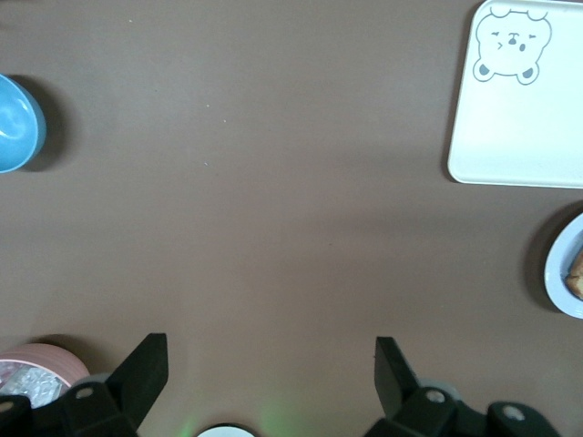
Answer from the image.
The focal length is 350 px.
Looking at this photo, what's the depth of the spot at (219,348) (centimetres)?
About 62.8 cm.
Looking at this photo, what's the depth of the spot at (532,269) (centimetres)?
About 62.8 cm.
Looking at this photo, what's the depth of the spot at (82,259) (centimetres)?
About 56.8 cm.
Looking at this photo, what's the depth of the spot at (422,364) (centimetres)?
About 66.7 cm.
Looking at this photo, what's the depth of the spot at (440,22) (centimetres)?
About 50.6 cm.
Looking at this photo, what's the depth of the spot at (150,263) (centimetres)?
About 57.7 cm.
